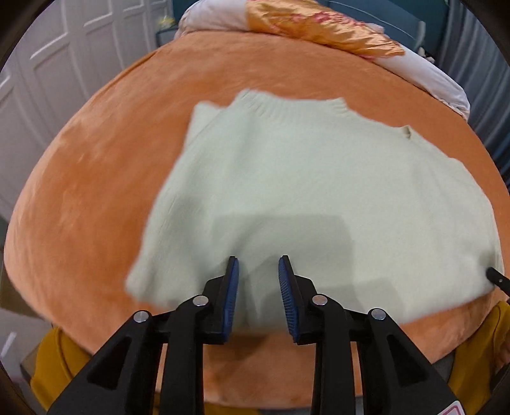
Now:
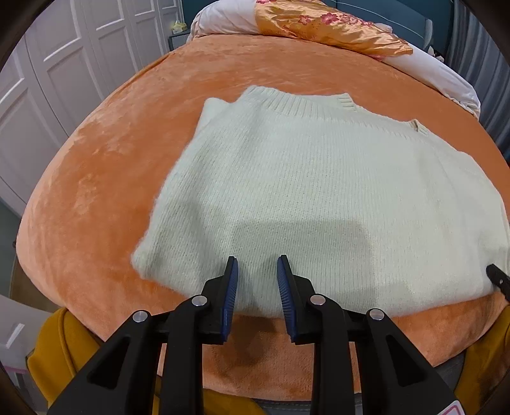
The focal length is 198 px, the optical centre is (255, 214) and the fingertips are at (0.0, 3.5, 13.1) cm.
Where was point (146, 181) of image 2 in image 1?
[135, 192]
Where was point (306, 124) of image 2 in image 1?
[301, 132]
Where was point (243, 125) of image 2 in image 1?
[237, 133]
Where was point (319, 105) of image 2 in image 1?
[314, 112]
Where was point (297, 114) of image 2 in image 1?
[292, 121]
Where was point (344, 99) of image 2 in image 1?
[338, 105]
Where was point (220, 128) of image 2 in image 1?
[214, 136]
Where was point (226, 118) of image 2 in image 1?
[220, 126]
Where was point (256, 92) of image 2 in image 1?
[249, 97]
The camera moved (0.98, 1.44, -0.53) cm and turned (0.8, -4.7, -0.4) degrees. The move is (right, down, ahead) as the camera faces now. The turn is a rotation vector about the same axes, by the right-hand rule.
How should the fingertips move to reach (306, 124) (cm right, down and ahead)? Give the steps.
Match in image 1: (301, 132)
Lens distortion: too large to triangulate
Estimated depth ≈ 17.7 cm
Right of the camera ≈ 5.0 cm
Down from the camera ≈ -8.8 cm
Offset = (right, down, depth) − fingertips = (5.0, -8.8, 17.7) − (0.0, 3.5, 13.1) = (5.0, -12.3, 4.6) cm
Between the fingers? no
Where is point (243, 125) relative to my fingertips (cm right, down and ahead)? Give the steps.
Match in image 1: (237, 133)
Lens distortion: too large to triangulate
Estimated depth ≈ 16.4 cm
Right of the camera ≈ -1.1 cm
Down from the camera ≈ -7.9 cm
Offset = (right, down, depth) − fingertips = (-1.1, -7.9, 16.4) − (0.0, 3.5, 13.1) = (-1.1, -11.4, 3.3) cm
Between the fingers? no
